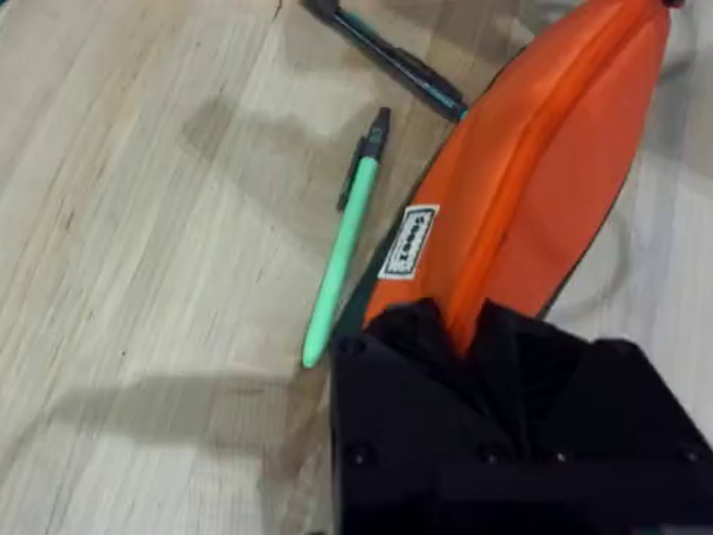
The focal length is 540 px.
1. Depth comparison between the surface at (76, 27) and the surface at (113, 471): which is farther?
the surface at (76, 27)
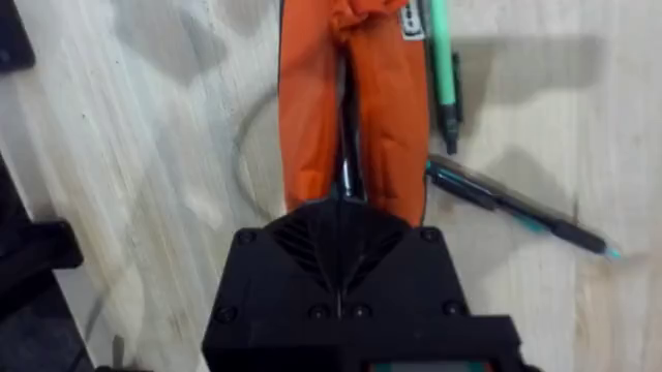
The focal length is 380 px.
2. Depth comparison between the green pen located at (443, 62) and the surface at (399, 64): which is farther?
the green pen located at (443, 62)
